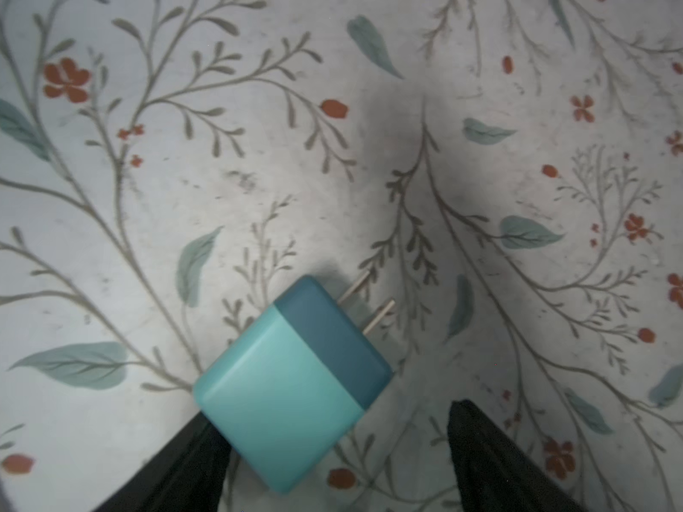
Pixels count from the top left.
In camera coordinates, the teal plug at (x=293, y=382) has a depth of 3.1 in.
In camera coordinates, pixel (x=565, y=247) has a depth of 5.0 in.
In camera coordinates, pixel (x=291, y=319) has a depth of 3.1 in.
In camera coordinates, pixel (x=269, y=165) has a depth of 4.4 in.
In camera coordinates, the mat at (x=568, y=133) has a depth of 5.2 in.
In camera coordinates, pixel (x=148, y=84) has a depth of 4.3 in.
